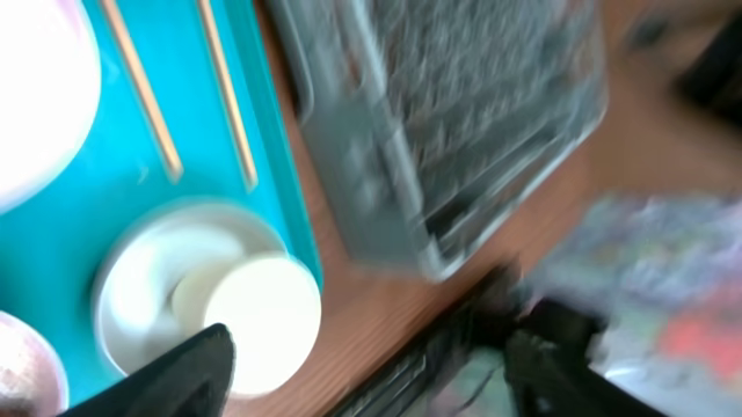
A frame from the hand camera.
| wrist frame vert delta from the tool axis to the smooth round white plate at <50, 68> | Up by 0.05 m |
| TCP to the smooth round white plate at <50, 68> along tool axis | 0.16 m |
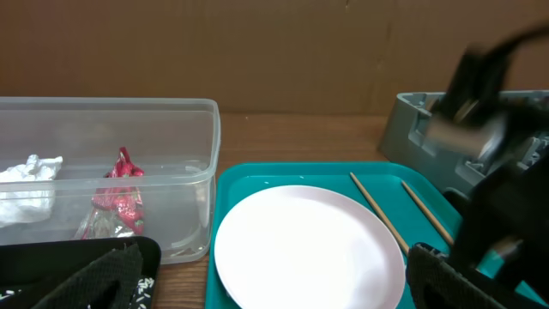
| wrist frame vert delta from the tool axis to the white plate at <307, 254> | Down by 0.15 m |
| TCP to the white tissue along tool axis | 0.11 m |
